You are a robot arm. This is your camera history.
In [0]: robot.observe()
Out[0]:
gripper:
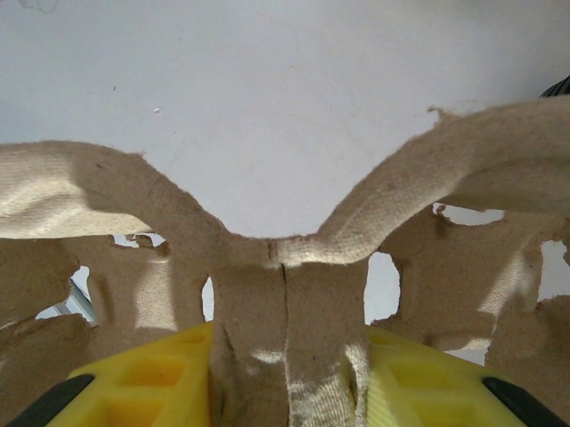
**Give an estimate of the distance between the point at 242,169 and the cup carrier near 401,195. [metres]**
Approx. 0.265 meters.

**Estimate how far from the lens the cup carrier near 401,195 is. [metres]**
Approx. 0.056 meters.

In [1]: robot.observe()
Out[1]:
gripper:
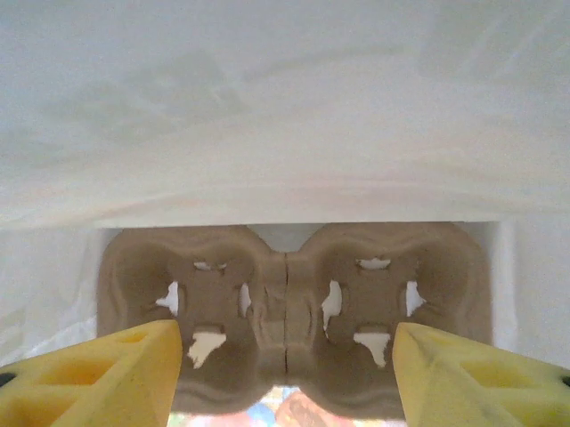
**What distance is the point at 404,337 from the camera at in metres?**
Approx. 0.087 meters.

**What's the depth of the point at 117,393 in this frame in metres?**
Approx. 0.062 meters.

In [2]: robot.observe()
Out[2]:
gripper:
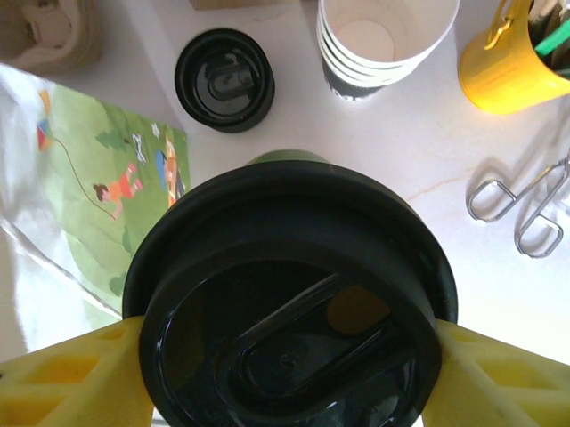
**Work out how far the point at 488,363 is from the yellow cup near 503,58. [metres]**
Approx. 0.308 meters.

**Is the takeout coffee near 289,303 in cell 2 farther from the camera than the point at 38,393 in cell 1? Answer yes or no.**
Yes.

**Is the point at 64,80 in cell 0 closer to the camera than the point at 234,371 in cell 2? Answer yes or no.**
No.

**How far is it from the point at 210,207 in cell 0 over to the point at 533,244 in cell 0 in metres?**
Approx. 0.260 meters.

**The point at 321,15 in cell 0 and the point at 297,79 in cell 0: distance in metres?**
Approx. 0.065 meters.

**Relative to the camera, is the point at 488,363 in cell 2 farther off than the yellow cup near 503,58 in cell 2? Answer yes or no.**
No.

